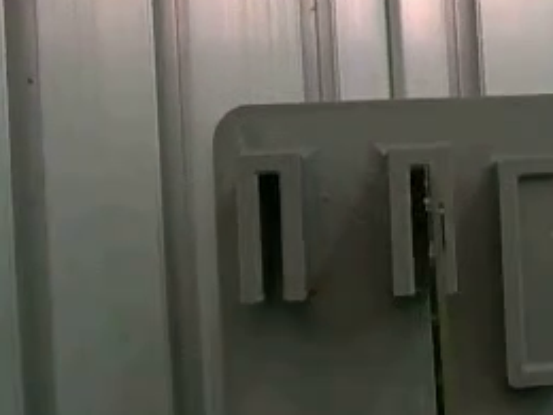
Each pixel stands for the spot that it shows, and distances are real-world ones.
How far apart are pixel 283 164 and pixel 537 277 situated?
0.071 metres

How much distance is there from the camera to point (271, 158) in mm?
206

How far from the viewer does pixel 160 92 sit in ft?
0.778

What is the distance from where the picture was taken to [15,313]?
0.779 feet

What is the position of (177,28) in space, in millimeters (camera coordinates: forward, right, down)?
(238, -27, -50)

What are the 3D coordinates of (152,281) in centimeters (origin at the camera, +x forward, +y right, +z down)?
(23.4, -3.3, 2.0)

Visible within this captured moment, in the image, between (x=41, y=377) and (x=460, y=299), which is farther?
(x=41, y=377)

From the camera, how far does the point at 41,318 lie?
0.782 feet

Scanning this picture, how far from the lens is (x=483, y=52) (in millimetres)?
225

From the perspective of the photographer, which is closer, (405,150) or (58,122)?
(405,150)

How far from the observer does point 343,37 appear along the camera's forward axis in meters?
0.229

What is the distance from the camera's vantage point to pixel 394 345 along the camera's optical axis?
0.220 meters

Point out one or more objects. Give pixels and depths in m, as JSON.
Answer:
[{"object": "bench", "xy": [41, 303], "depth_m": 0.239}]

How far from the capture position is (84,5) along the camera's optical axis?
0.775 feet

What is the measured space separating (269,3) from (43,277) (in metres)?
0.096

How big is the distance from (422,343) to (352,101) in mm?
66

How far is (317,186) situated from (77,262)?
2.69 inches
